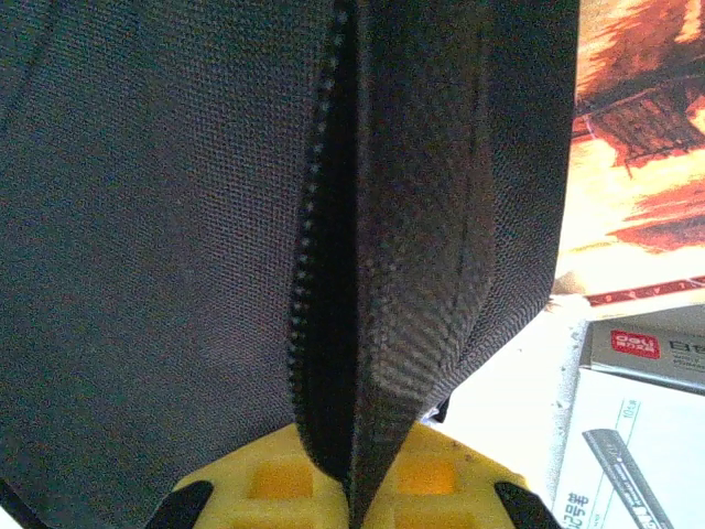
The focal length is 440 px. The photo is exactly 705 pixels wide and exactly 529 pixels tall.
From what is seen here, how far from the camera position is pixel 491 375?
0.23 meters

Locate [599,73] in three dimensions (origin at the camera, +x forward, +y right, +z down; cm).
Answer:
(12.2, 7.1, -5.6)

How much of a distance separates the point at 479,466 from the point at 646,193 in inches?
4.32

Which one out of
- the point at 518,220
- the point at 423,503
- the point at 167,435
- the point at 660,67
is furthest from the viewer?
the point at 167,435

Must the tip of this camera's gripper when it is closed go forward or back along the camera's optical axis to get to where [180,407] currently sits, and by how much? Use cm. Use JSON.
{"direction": "forward", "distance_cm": 4.0}

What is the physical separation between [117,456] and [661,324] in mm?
214

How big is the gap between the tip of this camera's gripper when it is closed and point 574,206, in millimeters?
101

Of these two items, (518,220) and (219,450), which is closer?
(518,220)

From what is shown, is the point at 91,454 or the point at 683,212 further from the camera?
the point at 91,454

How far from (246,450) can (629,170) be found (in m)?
0.13

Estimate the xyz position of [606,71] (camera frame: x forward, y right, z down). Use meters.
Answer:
(0.122, 0.072, -0.056)

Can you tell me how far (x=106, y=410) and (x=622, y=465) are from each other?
0.20 metres

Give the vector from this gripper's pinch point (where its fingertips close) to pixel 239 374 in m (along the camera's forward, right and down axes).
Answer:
(0.025, -0.032, -0.007)

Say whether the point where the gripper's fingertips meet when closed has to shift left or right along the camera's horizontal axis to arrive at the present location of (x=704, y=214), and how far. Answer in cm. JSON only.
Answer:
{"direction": "right", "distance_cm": 10.5}

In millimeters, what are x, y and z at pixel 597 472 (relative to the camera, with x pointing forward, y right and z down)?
(186, 106, 88)

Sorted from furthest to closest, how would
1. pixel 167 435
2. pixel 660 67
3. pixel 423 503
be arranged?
1. pixel 167 435
2. pixel 660 67
3. pixel 423 503

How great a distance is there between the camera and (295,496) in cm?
7.1

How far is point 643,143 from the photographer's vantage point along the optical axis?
12.6 cm

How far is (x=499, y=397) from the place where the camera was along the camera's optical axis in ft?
0.78

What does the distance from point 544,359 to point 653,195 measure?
0.10 m

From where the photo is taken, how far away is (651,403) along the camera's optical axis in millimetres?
158

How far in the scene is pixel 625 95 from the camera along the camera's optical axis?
123 mm

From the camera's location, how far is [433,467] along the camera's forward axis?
7.0 centimetres

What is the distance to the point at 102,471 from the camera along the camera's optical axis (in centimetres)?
15.3

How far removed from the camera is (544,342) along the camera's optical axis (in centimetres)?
20.8

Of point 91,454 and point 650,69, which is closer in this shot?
point 650,69

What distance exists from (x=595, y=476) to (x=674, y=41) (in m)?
0.17
